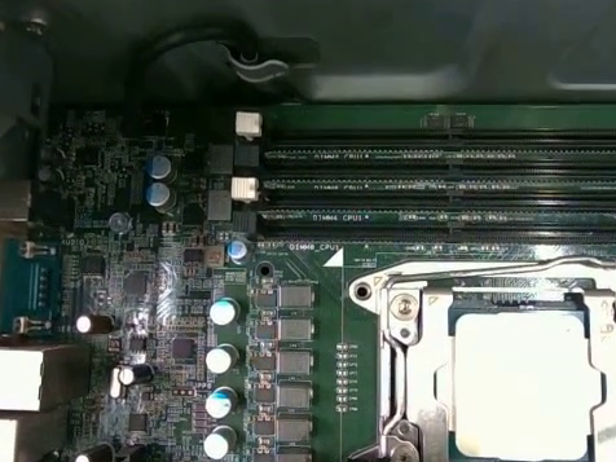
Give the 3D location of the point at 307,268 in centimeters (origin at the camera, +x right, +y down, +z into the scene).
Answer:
(0.0, 1.2, 16.7)

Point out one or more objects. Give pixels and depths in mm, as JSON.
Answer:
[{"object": "cpu cover", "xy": [527, 386], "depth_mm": 149}]

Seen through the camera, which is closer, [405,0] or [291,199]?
[405,0]

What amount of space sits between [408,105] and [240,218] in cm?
6.8

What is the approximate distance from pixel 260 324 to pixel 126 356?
0.05 m

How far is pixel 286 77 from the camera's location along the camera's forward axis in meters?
0.16

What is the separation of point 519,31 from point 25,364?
160mm

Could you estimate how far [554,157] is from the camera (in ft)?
0.55

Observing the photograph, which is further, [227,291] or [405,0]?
[227,291]

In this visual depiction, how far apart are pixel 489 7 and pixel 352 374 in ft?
0.36

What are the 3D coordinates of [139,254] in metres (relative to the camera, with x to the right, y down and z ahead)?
(-0.057, 0.008, 0.171)

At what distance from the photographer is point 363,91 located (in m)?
0.17

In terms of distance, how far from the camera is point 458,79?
0.529 feet

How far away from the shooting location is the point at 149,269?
0.17m

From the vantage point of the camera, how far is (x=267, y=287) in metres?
0.17

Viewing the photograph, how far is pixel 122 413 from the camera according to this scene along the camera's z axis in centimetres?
16.3

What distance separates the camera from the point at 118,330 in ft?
0.55
